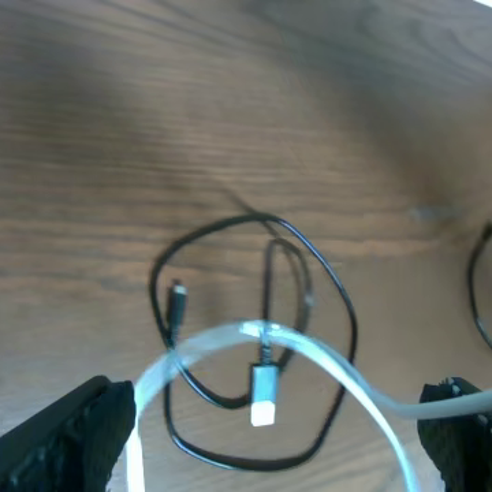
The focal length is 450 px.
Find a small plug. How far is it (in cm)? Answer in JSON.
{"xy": [265, 371], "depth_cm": 33.6}
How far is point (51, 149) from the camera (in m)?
0.29
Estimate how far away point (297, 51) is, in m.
0.42
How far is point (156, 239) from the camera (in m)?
0.31
